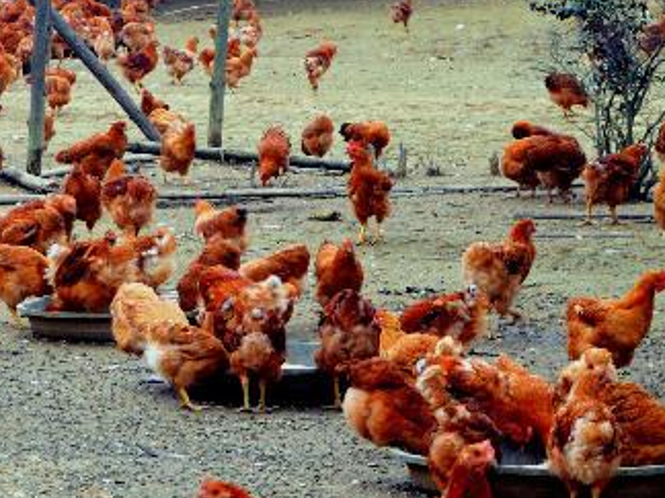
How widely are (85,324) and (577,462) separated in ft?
13.8

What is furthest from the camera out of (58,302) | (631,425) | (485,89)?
(485,89)

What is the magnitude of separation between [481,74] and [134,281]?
1120cm

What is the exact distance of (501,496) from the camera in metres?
7.08

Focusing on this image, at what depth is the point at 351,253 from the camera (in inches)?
365

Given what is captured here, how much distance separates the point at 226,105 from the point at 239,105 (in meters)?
0.16

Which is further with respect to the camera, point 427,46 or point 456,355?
point 427,46

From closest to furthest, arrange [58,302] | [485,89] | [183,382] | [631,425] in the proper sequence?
[631,425]
[183,382]
[58,302]
[485,89]

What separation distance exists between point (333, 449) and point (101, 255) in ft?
8.18

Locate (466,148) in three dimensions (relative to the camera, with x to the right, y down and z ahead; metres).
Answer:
(1.24, -0.93, 16.06)

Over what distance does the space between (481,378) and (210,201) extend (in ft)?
21.5

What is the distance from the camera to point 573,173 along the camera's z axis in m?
13.3

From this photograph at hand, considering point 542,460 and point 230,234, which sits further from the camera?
point 230,234

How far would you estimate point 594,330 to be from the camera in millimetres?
8349

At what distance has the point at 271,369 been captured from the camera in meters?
8.47

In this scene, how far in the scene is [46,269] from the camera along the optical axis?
10112 millimetres

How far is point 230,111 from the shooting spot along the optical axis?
18873 millimetres

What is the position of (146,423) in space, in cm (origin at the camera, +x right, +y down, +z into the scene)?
(-93, 87, 838)

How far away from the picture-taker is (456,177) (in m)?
14.7

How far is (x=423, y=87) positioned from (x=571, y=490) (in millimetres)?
13147

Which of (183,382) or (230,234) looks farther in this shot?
(230,234)

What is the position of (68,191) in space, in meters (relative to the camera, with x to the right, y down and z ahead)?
(-1.91, -0.42, 12.12)

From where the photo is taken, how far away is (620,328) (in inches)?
328
